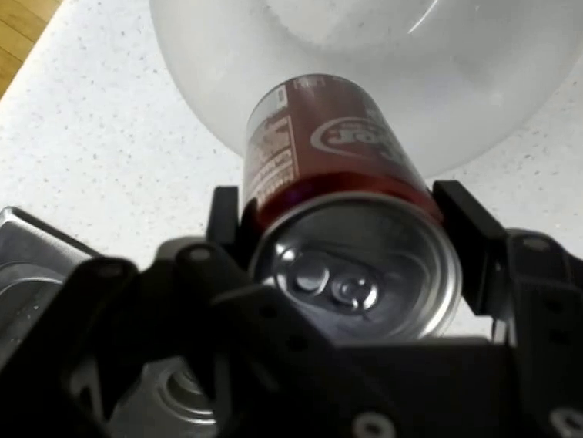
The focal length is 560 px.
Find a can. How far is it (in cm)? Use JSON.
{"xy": [356, 255], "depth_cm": 14.0}
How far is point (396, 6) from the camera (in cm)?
33.6
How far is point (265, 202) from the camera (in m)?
0.145
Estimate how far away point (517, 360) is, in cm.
8.4
